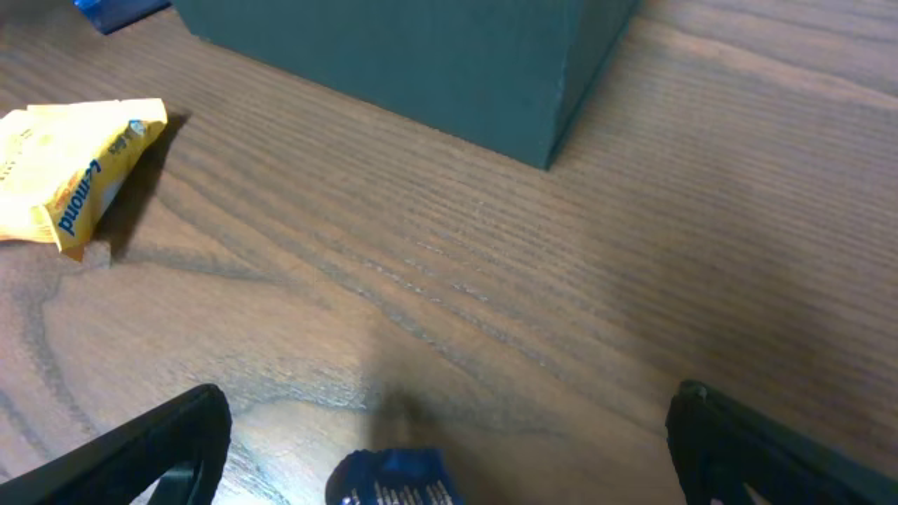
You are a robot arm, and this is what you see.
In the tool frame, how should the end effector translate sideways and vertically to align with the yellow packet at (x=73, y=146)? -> To center the yellow packet at (x=73, y=146) on the tool axis, the gripper moves 5.7 inches to the left and 1.4 inches up.
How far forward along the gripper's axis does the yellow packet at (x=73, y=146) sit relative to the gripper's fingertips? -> About 4.1 inches.
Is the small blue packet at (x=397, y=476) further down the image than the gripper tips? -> Yes.
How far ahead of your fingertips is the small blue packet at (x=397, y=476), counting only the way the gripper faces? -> About 0.5 inches.
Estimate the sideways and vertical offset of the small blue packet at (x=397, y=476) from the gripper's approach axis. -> You'd move 0.5 inches to the left and 1.3 inches down.
